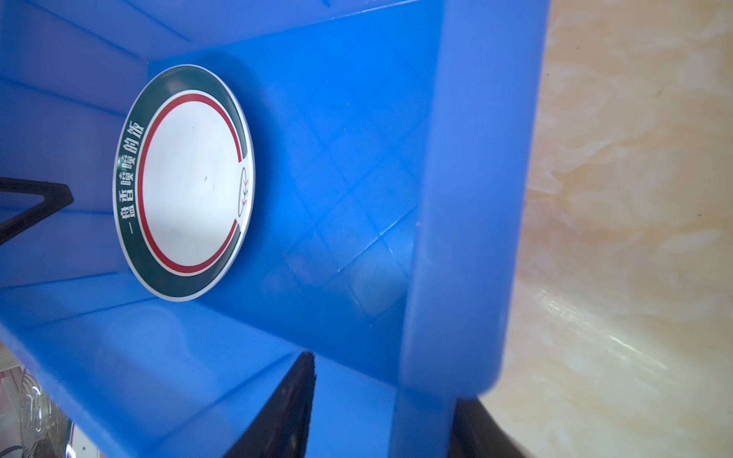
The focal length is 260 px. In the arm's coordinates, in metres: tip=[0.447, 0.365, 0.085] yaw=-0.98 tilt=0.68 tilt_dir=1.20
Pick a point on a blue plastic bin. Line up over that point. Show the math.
Blue plastic bin: at (385, 94)
Spot straight below the gripper: (412, 318)
Error right in the picture ≈ -0.012 m
Error up in the picture ≈ 0.126 m
Picture right, in the arm's axes = (cos(yaw), sin(yaw)) = (cos(-0.98), sin(-0.98)) = (0.557, -0.830)
Picture up, in the arm's axes = (-sin(yaw), cos(yaw)) = (0.830, 0.557)
Move = error right × picture right + error up × picture up = -0.012 × (0.557, -0.830) + 0.126 × (0.830, 0.557) = (0.098, 0.080) m
Goal = tip + move = (0.447, 0.365) + (0.098, 0.080) = (0.545, 0.445) m
Length of the move = √(0.098² + 0.080²) = 0.127 m
Lined up to begin with (within 0.02 m)? 0.127 ≥ 0.02, so no
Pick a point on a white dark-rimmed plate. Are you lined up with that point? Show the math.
White dark-rimmed plate: at (184, 164)
Spot straight below the gripper: (412, 318)
Error right in the picture ≈ -0.200 m
Error up in the picture ≈ 0.106 m
Picture right, in the arm's axes = (cos(yaw), sin(yaw)) = (cos(-0.98), sin(-0.98)) = (0.557, -0.830)
Picture up, in the arm's axes = (-sin(yaw), cos(yaw)) = (0.830, 0.557)
Move = error right × picture right + error up × picture up = -0.200 × (0.557, -0.830) + 0.106 × (0.830, 0.557) = (-0.023, 0.225) m
Goal = tip + move = (0.447, 0.365) + (-0.023, 0.225) = (0.424, 0.590) m
Length of the move = √((-0.023)² + 0.225²) = 0.226 m
Lined up (within 0.02 m)? 0.226 ≥ 0.02, so no
